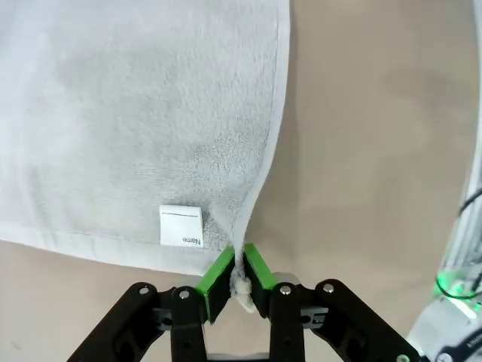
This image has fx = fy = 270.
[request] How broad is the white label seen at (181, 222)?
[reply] Approximately 29 mm.
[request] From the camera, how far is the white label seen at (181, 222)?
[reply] Approximately 180 mm.
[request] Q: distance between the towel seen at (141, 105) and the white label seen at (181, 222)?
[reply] Approximately 80 mm.
